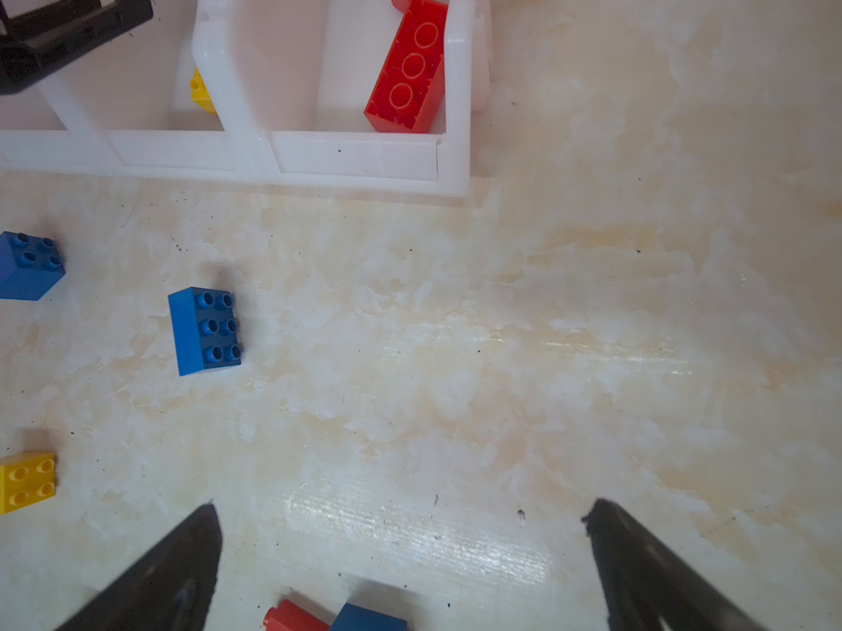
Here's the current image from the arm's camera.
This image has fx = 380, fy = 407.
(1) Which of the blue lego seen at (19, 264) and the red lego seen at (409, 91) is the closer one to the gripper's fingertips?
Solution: the red lego
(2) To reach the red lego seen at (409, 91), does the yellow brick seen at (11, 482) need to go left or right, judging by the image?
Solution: right
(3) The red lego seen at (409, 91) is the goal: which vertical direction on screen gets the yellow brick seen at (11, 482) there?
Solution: up
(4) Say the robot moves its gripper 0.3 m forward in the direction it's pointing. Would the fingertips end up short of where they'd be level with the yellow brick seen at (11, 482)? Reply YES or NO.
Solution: NO
